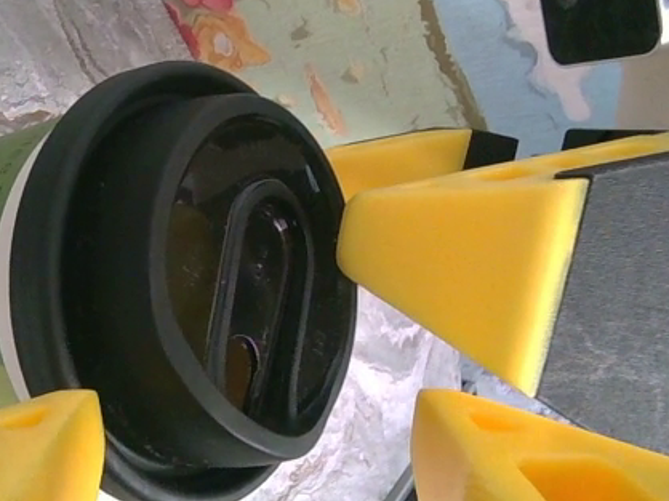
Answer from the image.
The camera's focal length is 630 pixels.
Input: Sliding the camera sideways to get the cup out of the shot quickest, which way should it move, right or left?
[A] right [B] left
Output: [A] right
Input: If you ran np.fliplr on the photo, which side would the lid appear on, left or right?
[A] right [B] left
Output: [A] right
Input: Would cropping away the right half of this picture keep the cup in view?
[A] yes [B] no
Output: [A] yes
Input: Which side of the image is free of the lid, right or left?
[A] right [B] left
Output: [A] right
